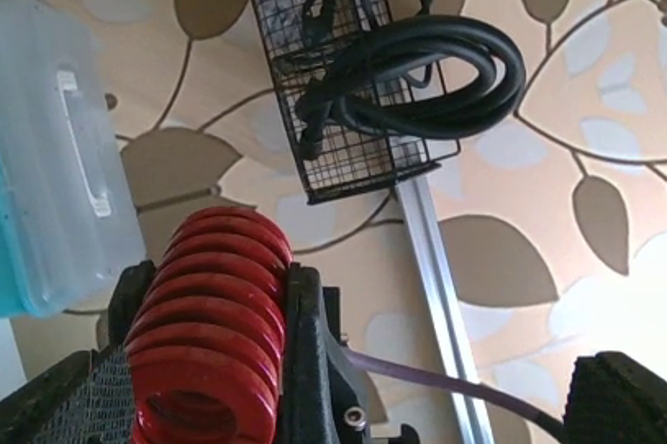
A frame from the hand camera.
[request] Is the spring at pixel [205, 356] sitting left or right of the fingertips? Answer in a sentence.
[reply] With the gripper as reference, the spring at pixel [205, 356] sits to the left.
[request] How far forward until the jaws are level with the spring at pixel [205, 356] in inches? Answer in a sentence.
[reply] Ignoring sideways offset, the spring at pixel [205, 356] is ahead of the fingertips along the gripper's axis by 0.4 inches.
